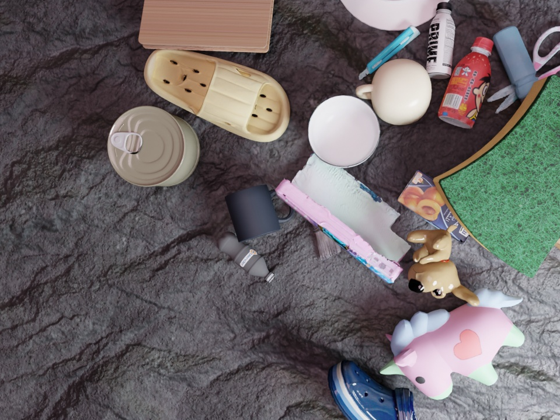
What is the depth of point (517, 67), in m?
0.820
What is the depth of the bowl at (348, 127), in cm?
86.0
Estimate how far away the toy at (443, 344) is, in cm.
83.9
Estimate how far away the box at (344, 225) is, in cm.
84.7
